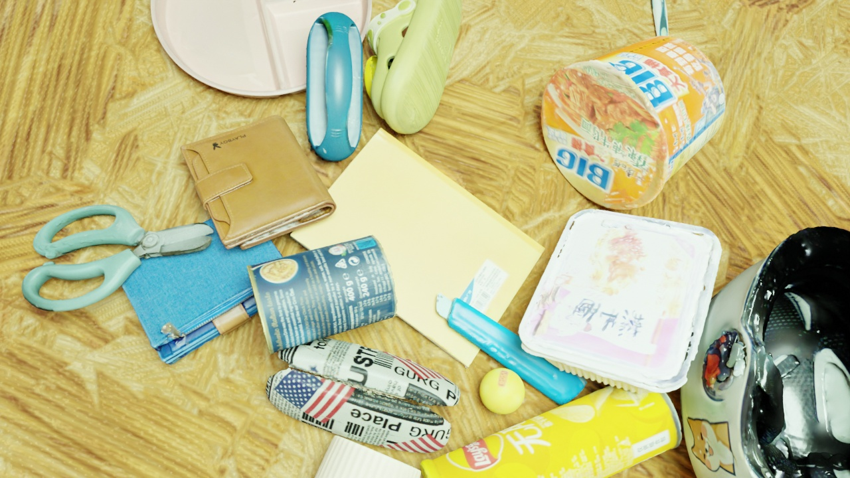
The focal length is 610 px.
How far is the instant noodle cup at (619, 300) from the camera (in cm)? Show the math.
Endpoints: (542, 273), (706, 320)
Physical size ~ 15.1 cm
Apparent size = sqrt((706 - 542)**2 + (320 - 273)**2) = 171 px
Distance = focal length * physical size / apparent size = 610 * 15.1 / 171 = 53.9 cm
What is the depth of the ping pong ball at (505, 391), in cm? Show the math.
Endpoints: (502, 367), (502, 414)
Physical size ~ 4.2 cm
Apparent size = 414 - 367 = 47 px
Distance = focal length * physical size / apparent size = 610 * 4.2 / 47 = 54.5 cm
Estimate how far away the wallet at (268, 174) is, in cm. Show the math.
Endpoints: (202, 204), (309, 160)
Physical size ~ 10.8 cm
Apparent size = sqrt((309 - 202)**2 + (204 - 160)**2) = 116 px
Distance = focal length * physical size / apparent size = 610 * 10.8 / 116 = 56.8 cm
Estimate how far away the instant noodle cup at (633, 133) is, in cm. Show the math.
Endpoints: (541, 120), (722, 120)
Physical size ~ 17.5 cm
Apparent size = 722 - 541 = 181 px
Distance = focal length * physical size / apparent size = 610 * 17.5 / 181 = 59.0 cm
